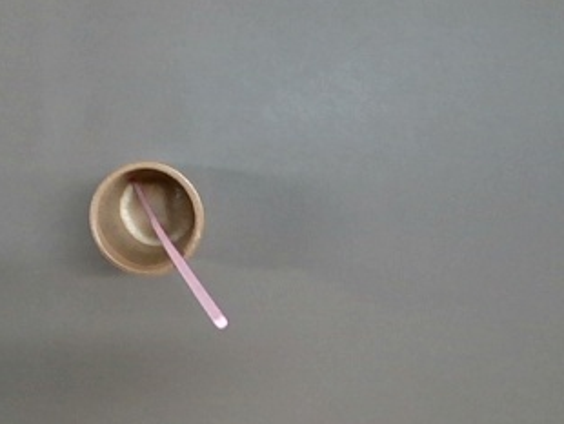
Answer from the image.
Q1. Range to the spot at 501,339? Reply in plain English.
A1. 662 mm or so.

Q2. the depth at the spot at 161,19? Reply in plain English.
A2. I'd say 606 mm.

Q3. The spot at 535,197 closer than 900 mm to the lens? Return a boolean.
A3. True

Q4. What is the Euclidean distance between the spot at 173,62 and the spot at 546,166? Reply in plain English.
A4. It's about 347 mm.

Q5. Measure the spot at 161,19 to the spot at 501,339, straight line. Reply in plain English.
A5. Roughly 422 mm.

Q6. How much distance separates the camera from the spot at 248,302? Reply in plain English.
A6. I'd say 635 mm.

